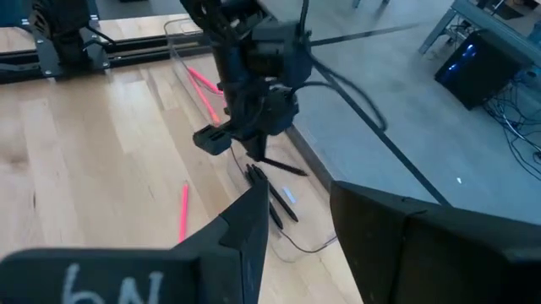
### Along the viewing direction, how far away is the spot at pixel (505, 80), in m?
2.32 m

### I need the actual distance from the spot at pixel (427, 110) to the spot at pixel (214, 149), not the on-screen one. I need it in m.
2.59 m

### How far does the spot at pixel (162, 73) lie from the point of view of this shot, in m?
0.67 m

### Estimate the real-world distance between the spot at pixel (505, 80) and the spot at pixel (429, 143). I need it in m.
0.93 m

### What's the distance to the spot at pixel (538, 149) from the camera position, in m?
2.51 m

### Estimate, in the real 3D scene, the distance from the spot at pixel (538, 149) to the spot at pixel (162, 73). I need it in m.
3.33 m

